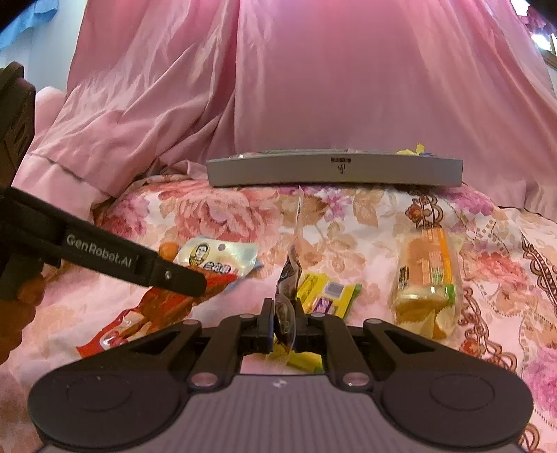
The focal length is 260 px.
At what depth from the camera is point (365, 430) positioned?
3.9 cm

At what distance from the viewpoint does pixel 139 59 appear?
49.8 centimetres

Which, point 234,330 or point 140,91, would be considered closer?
point 234,330

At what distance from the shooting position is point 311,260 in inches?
11.07

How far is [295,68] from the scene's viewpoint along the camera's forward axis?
457 mm

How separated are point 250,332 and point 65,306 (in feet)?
0.893

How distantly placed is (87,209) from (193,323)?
0.341m

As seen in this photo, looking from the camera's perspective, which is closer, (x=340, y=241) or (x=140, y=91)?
(x=340, y=241)

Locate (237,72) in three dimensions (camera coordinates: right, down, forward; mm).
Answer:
(-94, -365, 463)

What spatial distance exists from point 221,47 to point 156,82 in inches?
6.64

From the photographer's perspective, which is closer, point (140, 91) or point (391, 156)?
point (391, 156)

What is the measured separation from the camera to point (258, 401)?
48mm

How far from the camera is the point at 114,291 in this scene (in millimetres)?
246

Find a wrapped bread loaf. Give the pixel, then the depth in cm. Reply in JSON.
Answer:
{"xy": [428, 272], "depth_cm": 17.2}

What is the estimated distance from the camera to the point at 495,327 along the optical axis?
0.162 metres

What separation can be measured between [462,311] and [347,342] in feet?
0.591

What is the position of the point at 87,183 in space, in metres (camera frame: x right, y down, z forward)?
(-0.294, -0.088, 0.303)

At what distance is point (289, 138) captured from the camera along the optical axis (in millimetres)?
532

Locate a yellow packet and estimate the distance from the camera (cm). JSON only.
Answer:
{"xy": [327, 293], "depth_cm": 22.1}
